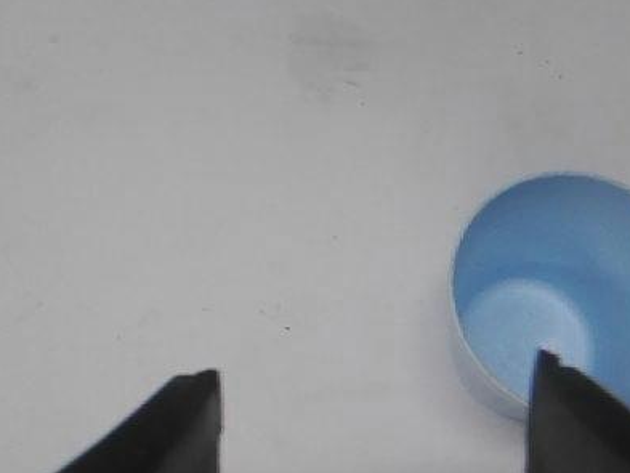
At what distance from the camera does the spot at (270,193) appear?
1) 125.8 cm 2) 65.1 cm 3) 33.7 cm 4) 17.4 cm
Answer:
3
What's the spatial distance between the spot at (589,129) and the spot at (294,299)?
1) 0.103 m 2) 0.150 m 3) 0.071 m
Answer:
2
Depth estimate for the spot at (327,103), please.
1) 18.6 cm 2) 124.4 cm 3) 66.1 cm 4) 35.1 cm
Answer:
4
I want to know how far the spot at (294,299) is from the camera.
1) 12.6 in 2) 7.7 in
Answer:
1
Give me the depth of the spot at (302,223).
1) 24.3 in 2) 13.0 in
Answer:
2
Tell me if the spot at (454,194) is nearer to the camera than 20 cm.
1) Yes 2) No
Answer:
2
